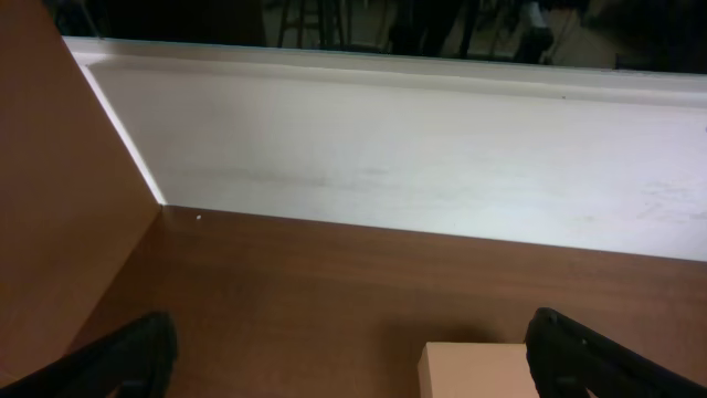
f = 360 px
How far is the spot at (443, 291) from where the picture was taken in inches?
Approximately 28.9 inches.

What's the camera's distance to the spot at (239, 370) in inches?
Maybe 24.4 inches.

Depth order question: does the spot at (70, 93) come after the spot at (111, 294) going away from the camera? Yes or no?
no

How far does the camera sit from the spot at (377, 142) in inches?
About 26.4 inches.

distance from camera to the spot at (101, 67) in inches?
The spot at (101, 67) sits about 24.9 inches away.

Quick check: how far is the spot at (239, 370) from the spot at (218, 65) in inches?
Somewhere around 20.6 inches.

